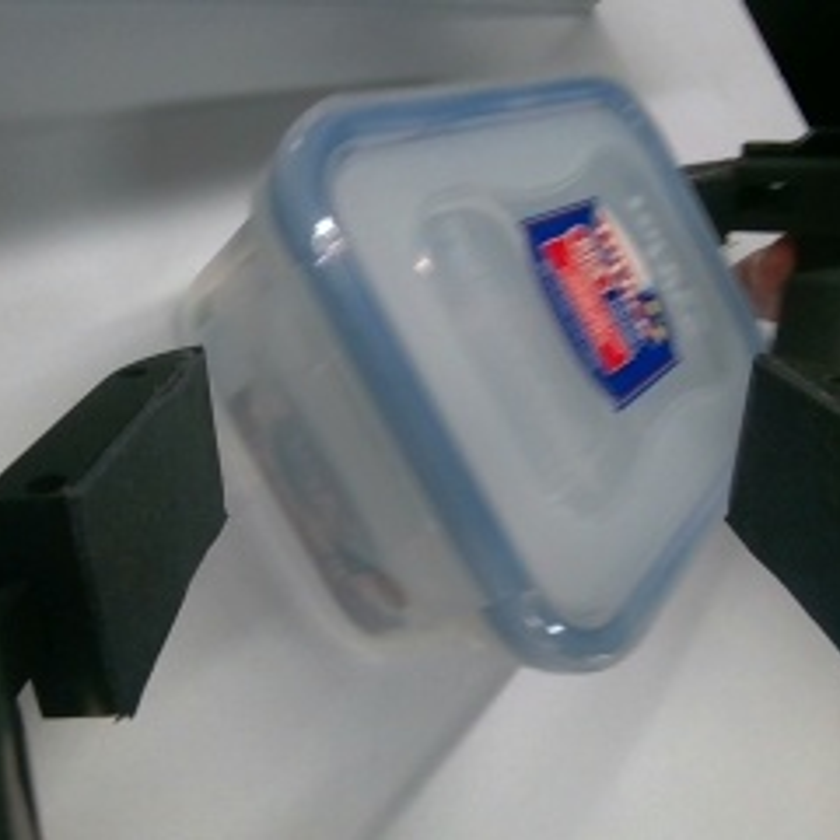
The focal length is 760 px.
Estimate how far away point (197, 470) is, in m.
0.10
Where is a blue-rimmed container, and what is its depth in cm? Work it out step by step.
Location: (470, 320)
Opposite edges: (388, 97), (596, 665)
Span in pixels = √((596 - 388)² + (665 - 97)²) = 605 px
Real span ≈ 8.9 cm
Depth = focal length · real span / span in pixels = 760 · 8.9 / 605 = 11.2 cm
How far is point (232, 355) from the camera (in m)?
0.13
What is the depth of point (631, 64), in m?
0.32
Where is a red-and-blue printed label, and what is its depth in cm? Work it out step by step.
Location: (589, 267)
Opposite edges: (560, 211), (648, 386)
Span in pixels = √((648 - 560)² + (386 - 211)²) = 196 px
Real span ≈ 3.6 cm
Depth = focal length · real span / span in pixels = 760 · 3.6 / 196 = 14.0 cm
